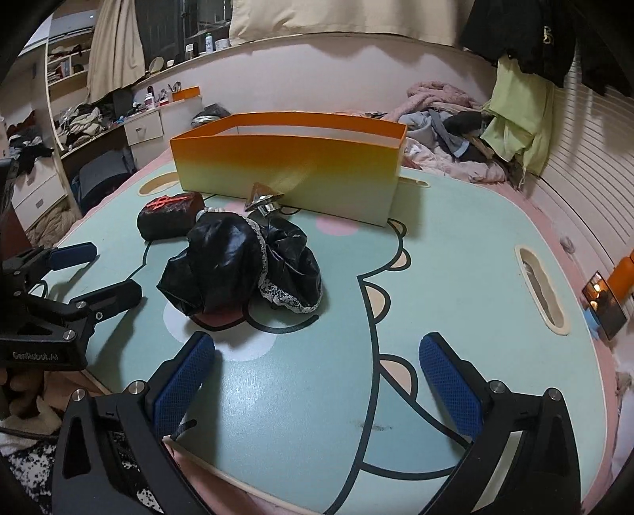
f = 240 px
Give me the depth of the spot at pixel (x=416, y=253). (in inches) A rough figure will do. 7in, roughly.
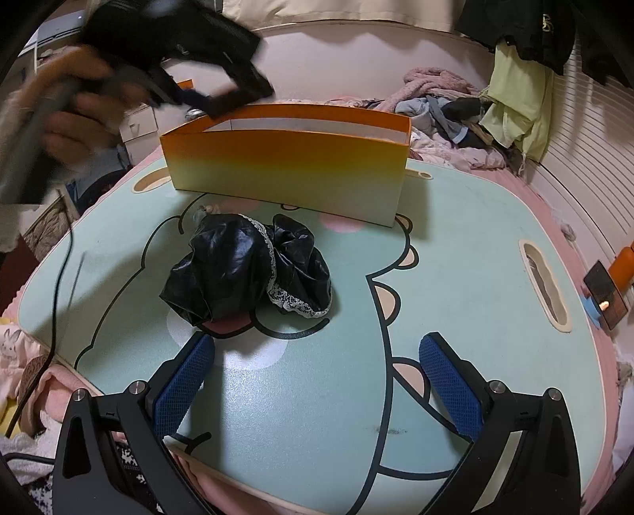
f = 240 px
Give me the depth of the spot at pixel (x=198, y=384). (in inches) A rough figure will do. 3in, roughly.
